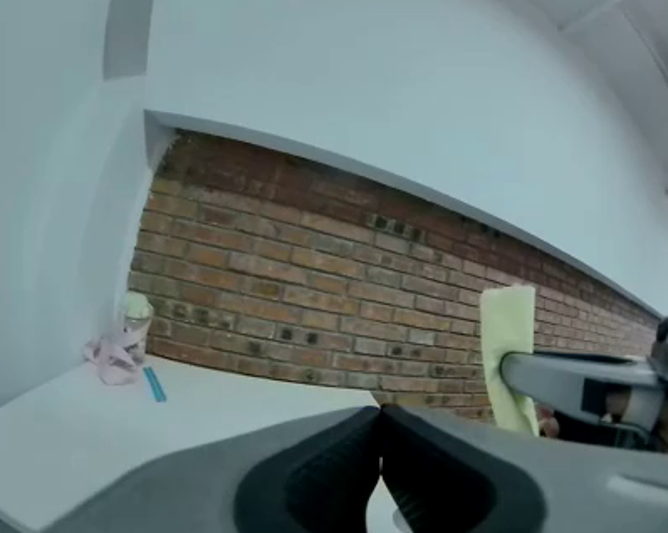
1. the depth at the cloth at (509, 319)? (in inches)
about 6.3 inches
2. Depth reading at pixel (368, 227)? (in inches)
about 32.3 inches
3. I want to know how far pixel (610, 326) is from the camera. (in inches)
about 44.8 inches
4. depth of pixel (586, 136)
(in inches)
about 36.1 inches
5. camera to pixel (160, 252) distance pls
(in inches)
about 27.7 inches
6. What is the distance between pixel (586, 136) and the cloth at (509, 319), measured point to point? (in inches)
about 65.4 inches
